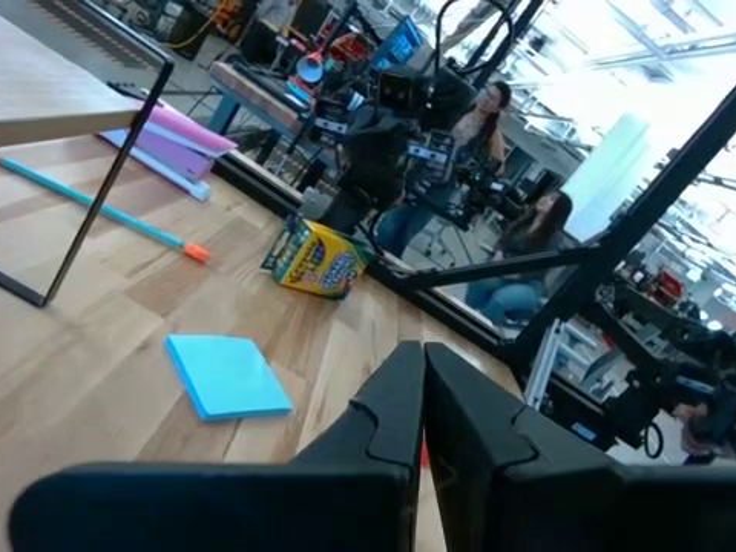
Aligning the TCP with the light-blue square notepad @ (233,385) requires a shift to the left.
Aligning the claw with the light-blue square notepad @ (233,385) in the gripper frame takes 121mm left and 139mm down.
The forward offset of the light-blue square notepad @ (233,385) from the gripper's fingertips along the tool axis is 216mm.
